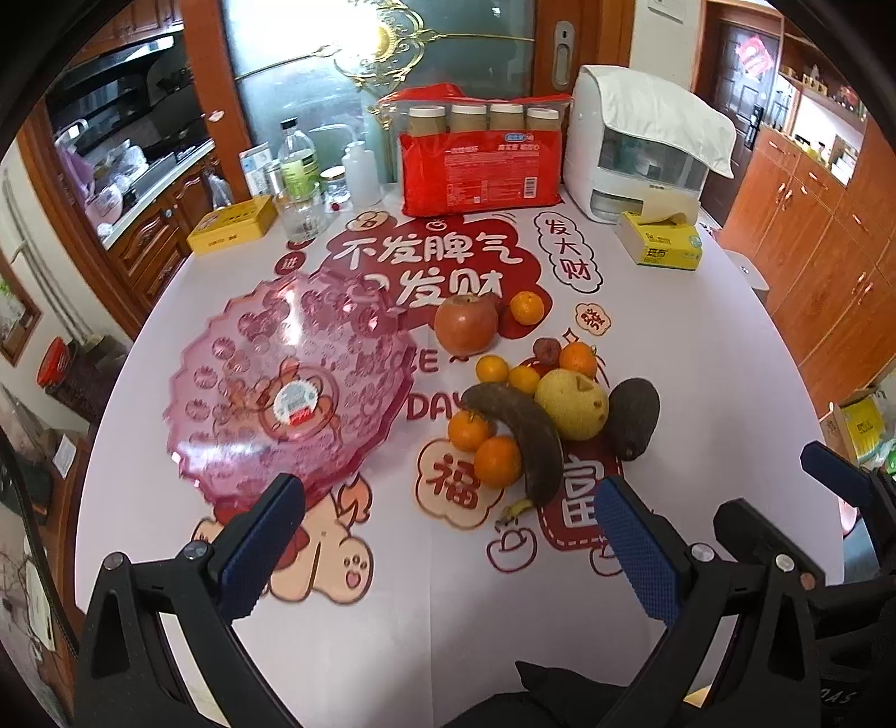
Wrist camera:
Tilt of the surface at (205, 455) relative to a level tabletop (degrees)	46°
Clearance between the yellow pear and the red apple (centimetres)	7.5 cm
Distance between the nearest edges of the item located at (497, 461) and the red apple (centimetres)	10.4 cm
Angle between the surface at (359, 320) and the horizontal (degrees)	47°
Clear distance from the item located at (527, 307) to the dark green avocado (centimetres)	12.7 cm
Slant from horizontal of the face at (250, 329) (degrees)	43°
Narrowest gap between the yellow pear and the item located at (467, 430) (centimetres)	4.3 cm
